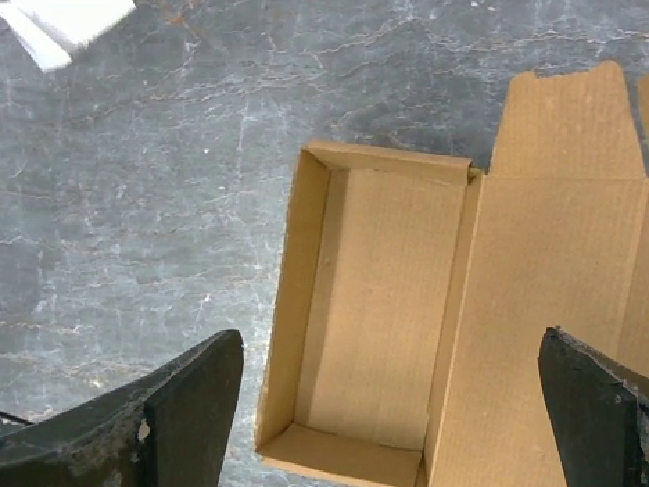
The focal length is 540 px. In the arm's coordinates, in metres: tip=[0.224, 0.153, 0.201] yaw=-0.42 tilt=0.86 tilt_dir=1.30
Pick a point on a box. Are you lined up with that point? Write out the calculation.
Box: pixel (431, 269)
Where the gripper would land if lowered straight down: (442, 297)
Error right in the image: about -0.007 m
Error up in the image: about 0.018 m
Image right, in the arm's axes = (cos(yaw), sin(yaw)) = (cos(-0.42), sin(-0.42)) = (0.913, -0.408)
Image up, in the arm's axes = (-sin(yaw), cos(yaw)) = (0.408, 0.913)
Move = error right * image right + error up * image up = -0.007 * (0.913, -0.408) + 0.018 * (0.408, 0.913) = (0.001, 0.019) m
New position = tip + move = (0.224, 0.153) + (0.001, 0.019) = (0.225, 0.172) m
Distance to move = sqrt(0.001^2 + 0.019^2) = 0.019 m
Lined up (within 0.02 m)? 0.019 < 0.02, so yes
